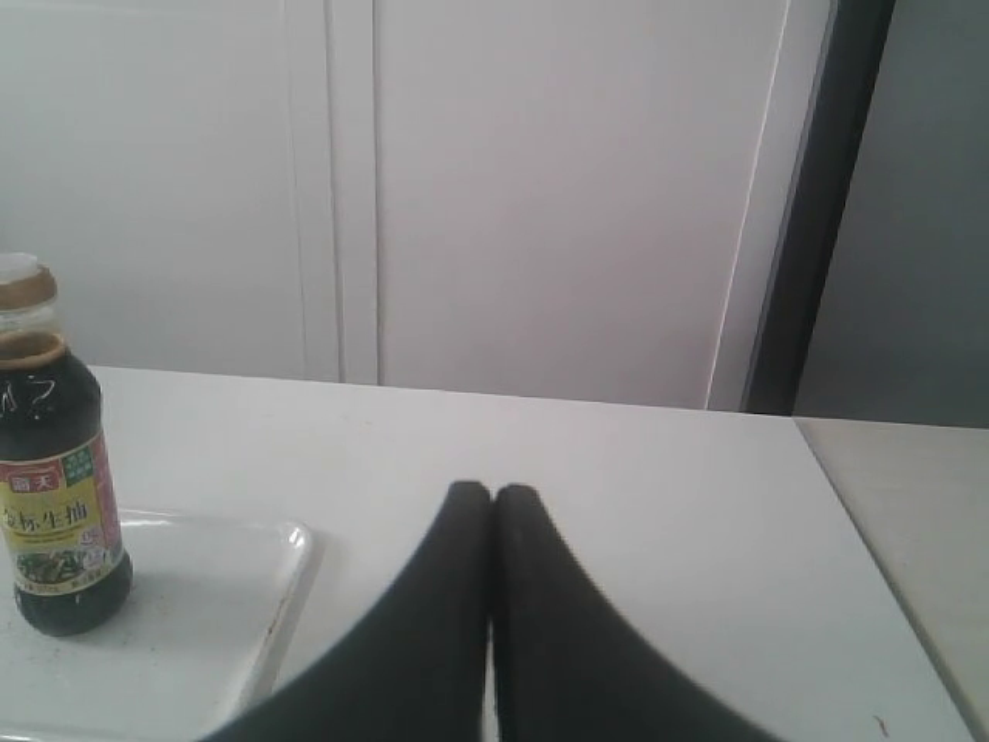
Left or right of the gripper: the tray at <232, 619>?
left
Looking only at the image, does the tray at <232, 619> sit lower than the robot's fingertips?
yes
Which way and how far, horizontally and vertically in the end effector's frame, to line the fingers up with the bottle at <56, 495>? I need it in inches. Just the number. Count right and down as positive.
-9.6, 6.4
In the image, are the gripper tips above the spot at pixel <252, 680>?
yes
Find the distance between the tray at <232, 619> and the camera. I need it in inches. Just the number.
19.6
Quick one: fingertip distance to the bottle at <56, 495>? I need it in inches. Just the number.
15.9
